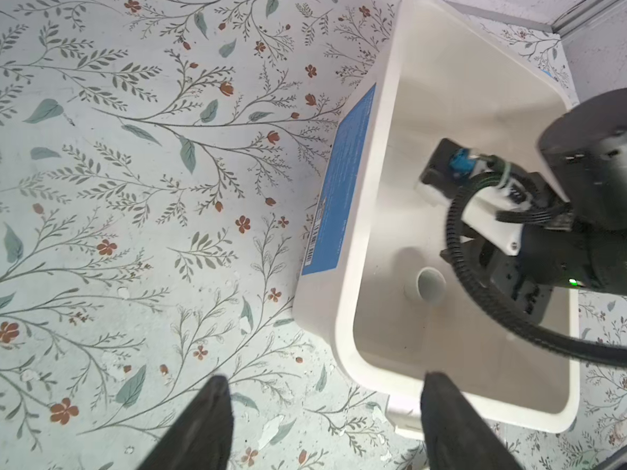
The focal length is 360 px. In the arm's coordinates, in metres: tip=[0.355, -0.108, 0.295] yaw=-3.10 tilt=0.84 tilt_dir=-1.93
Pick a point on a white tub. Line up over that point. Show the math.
White tub: pixel (444, 84)
Spot straight below the gripper: (210, 329)
Offset right in the picture ≈ 0.232 m
Offset up in the picture ≈ 0.252 m
Picture right, in the arm's axes = (cos(yaw), sin(yaw)) = (cos(-3.10), sin(-3.10)) = (-0.999, -0.042)
Picture up, in the arm's axes = (-sin(yaw), cos(yaw)) = (0.042, -0.999)
Move = offset right · picture right + offset up · picture up = 0.232 · (-0.999, -0.042) + 0.252 · (0.042, -0.999) = (-0.221, -0.261) m
Target = tip + move = (0.355, -0.108) + (-0.221, -0.261) = (0.134, -0.369) m
Length of the move = √((-0.221)² + (-0.261)²) = 0.342 m
Lined up already (within 0.02 m)? 0.342 ≥ 0.02, so no
